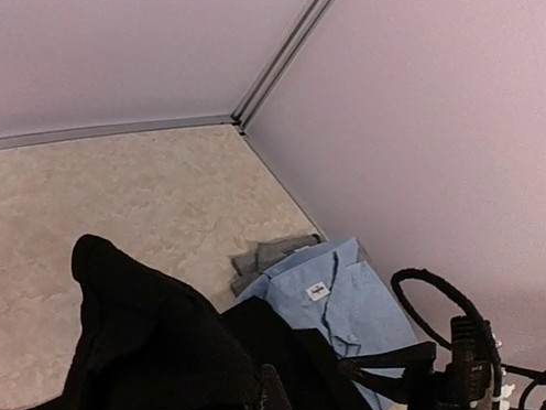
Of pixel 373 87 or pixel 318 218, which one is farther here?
pixel 318 218

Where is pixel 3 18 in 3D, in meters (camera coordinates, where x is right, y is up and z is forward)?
(-0.289, 0.200, 0.314)

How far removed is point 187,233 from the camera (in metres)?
0.517

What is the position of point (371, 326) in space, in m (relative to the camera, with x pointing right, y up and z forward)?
(0.138, -0.170, 0.515)

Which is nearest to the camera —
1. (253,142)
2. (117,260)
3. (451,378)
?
(117,260)

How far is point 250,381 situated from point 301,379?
0.360 metres

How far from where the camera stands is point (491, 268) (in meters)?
0.573

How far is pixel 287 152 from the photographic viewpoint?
0.787 meters

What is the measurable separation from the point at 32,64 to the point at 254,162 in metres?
0.426

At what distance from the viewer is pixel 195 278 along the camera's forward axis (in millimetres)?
476

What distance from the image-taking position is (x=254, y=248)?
0.571 meters

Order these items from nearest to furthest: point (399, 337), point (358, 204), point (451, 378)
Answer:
point (451, 378), point (399, 337), point (358, 204)

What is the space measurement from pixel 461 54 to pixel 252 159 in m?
0.413

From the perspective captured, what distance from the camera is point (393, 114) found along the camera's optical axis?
0.633m

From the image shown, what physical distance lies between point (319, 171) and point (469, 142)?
0.964 ft

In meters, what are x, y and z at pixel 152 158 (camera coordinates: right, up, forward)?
(-0.184, 0.071, 0.571)

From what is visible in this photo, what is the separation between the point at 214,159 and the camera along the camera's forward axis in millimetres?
654

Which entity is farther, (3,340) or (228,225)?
(228,225)

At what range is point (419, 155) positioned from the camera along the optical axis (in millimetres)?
619

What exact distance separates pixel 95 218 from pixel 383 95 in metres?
0.497

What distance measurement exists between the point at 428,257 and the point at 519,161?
0.227 meters

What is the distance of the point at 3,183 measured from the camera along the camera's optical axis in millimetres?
392

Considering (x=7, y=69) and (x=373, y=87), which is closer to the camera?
(x=7, y=69)
